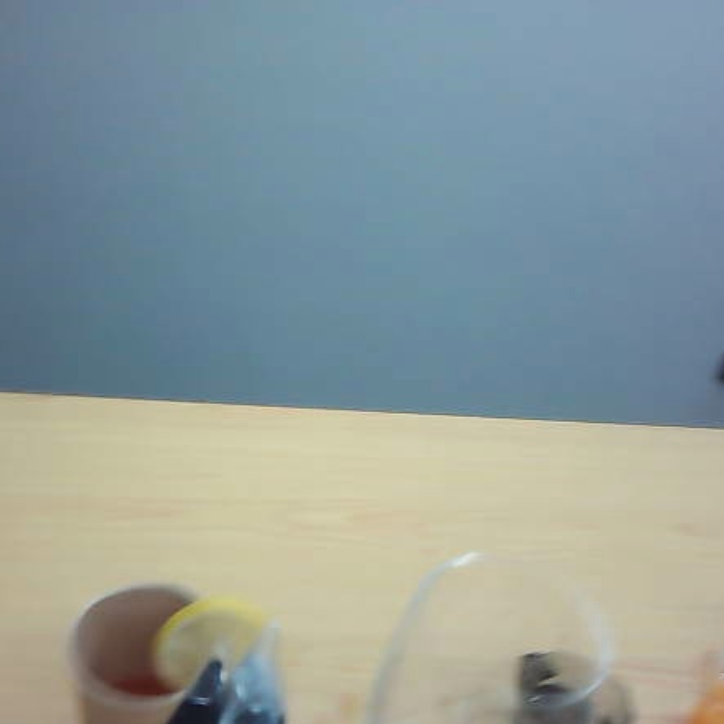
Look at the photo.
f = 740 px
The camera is 37.1 centimeters above the table.
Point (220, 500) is 0.0 centimeters above the table.
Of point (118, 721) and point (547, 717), point (118, 721) is higher.
